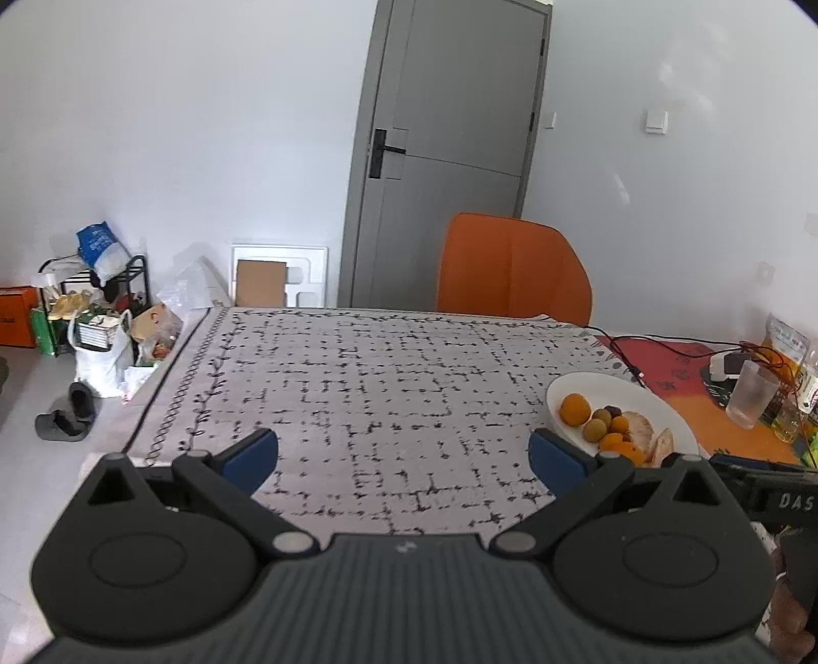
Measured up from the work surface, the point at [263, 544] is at 18.7 cm.
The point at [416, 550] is 19.2 cm above the work surface.
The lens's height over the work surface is 24.8 cm.
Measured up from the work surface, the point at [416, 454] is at 0.0 cm.
